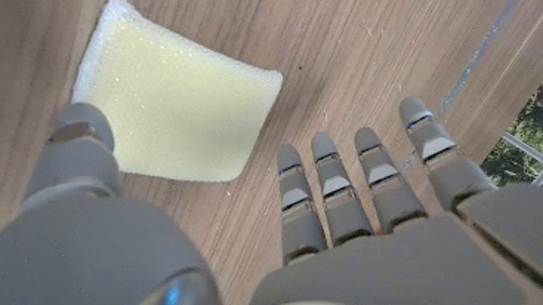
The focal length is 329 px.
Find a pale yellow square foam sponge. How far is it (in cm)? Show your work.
Pixel: (174, 101)
Edges: (80, 64), (253, 146)
Size in the image = √((253 − 80)² + (146 − 64)²) = 191 px
Physical size ≈ 10.8 cm
Distance from the camera = focal length × physical size / size in the image = 329 × 10.8 / 191 = 18.6 cm
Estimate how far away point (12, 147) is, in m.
0.154
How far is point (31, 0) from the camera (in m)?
0.131
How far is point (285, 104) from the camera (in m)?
0.238
